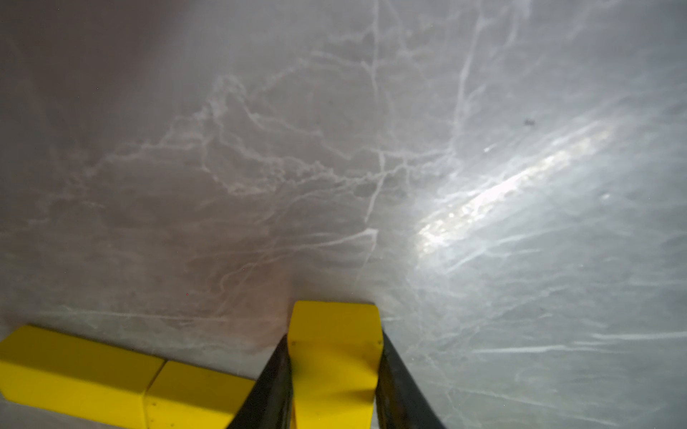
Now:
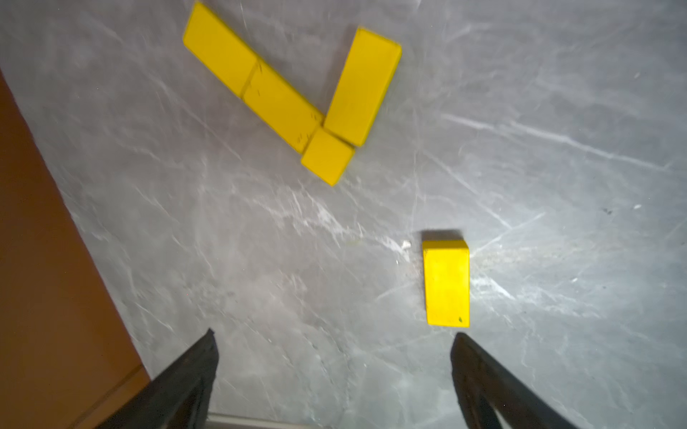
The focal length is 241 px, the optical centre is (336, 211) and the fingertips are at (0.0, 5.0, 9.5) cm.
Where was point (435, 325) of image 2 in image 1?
out of view
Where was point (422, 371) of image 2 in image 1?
out of view
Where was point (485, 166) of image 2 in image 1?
[562, 383]
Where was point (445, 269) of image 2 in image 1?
out of view
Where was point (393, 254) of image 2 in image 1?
out of view
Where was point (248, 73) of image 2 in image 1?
[142, 412]
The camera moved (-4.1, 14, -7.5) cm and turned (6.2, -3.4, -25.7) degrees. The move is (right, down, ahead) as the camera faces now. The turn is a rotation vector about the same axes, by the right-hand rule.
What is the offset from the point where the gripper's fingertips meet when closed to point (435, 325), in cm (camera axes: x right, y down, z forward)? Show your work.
In image 1: out of view, so can't triangulate
Depth by eye ~ 18.7 cm
Right of the camera ~ 7.7 cm
Down from the camera ~ 8.3 cm
From the fingertips = (right, down, depth) - fingertips = (7.7, 8.3, 18.7) - (0.0, 5.0, 9.5) = (7.7, 3.3, 9.2) cm
Between the fingers? no
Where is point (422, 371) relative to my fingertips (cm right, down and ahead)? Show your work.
In image 1: out of view, so can't triangulate
Depth by eye ~ 21.7 cm
Right of the camera ~ 7.8 cm
Down from the camera ~ 13.6 cm
From the fingertips = (right, down, depth) - fingertips = (7.8, 13.6, 21.7) - (0.0, 5.0, 9.5) = (7.8, 8.6, 12.2) cm
Between the fingers? no
